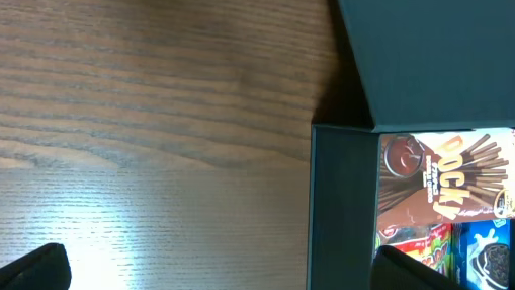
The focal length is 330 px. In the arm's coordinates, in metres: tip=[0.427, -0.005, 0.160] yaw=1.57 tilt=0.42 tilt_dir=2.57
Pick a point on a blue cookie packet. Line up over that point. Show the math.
Blue cookie packet: at (481, 237)
Going straight down, the gripper lands at: (165, 166)
Offset right in the picture ~ 0.268 m
Offset up in the picture ~ -0.065 m
Picture right, in the arm's axes = (cos(yaw), sin(yaw)) = (cos(1.57), sin(1.57)) = (0.001, 1.000)
Picture up, in the arm's axes = (-sin(yaw), cos(yaw)) = (-1.000, 0.001)
Move = offset right * picture right + offset up * picture up = 0.268 * (0.001, 1.000) + (-0.065) * (-1.000, 0.001) = (0.065, 0.268) m
Goal = tip + move = (0.427, -0.005) + (0.065, 0.268) = (0.492, 0.263) m
Length of the move = sqrt(0.065**2 + 0.268**2) = 0.276 m
Lined up to begin with (within 0.02 m)? 0.276 >= 0.02, so no
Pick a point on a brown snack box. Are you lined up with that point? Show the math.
Brown snack box: at (449, 170)
Going straight down, the gripper lands at: (165, 166)
Offset right in the picture ~ 0.208 m
Offset up in the picture ~ 0.000 m
Picture right, in the arm's axes = (cos(yaw), sin(yaw)) = (cos(1.57), sin(1.57)) = (0.001, 1.000)
Picture up, in the arm's axes = (-sin(yaw), cos(yaw)) = (-1.000, 0.001)
Move = offset right * picture right + offset up * picture up = 0.208 * (0.001, 1.000) + 0.000 * (-1.000, 0.001) = (0.000, 0.208) m
Goal = tip + move = (0.427, -0.005) + (0.000, 0.208) = (0.427, 0.203) m
Length of the move = sqrt(0.000**2 + 0.208**2) = 0.208 m
Lined up (within 0.02 m)? 0.208 >= 0.02, so no
